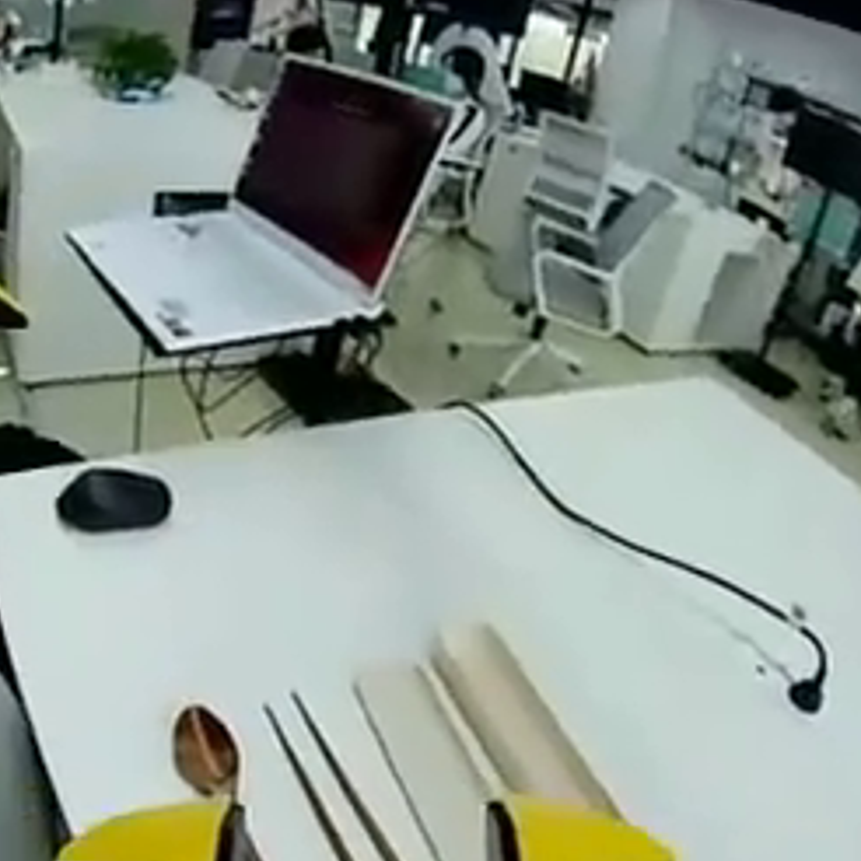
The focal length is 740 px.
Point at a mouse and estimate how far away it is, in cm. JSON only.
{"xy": [113, 498], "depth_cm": 60.2}
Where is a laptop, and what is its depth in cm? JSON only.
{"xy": [337, 173], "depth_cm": 83.1}
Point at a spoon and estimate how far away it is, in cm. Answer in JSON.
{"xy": [208, 750], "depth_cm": 42.9}
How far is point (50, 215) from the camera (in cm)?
200.7
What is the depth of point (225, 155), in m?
2.210
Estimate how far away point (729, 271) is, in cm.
374.3
